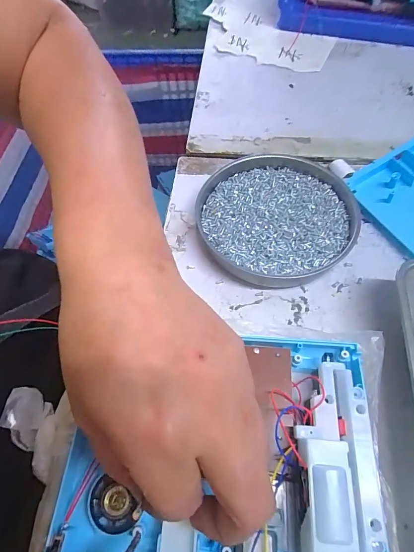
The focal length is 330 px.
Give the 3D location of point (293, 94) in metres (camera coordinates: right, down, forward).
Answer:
(0.105, -0.222, 0.402)

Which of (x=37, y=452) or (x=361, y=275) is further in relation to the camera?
(x=361, y=275)

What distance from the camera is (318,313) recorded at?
0.263 metres

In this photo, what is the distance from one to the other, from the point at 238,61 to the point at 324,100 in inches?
5.30

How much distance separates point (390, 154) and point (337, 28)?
0.286 m

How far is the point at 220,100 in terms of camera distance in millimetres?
402

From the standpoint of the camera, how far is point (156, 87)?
1.023 metres

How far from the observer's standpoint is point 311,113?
38.0 cm

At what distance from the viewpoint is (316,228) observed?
0.959 feet

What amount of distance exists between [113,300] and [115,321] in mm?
10

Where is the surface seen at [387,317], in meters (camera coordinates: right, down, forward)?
(0.142, 0.033, 0.260)

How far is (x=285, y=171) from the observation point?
32.3cm

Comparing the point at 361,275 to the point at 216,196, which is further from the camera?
the point at 216,196

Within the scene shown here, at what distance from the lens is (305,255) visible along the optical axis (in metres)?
0.277

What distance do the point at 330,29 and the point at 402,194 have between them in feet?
1.072

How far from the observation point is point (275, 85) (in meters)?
0.404

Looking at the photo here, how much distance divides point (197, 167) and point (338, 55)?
275 millimetres

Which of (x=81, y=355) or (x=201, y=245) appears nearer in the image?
(x=81, y=355)

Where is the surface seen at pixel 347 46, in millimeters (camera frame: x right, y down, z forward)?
(193, -315, 452)

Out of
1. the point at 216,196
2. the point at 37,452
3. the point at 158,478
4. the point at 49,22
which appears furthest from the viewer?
the point at 216,196

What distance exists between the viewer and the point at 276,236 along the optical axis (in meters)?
0.294

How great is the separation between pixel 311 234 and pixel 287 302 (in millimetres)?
68

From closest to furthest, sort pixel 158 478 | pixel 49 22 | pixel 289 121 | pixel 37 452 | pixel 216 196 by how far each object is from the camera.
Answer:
pixel 158 478, pixel 37 452, pixel 49 22, pixel 216 196, pixel 289 121
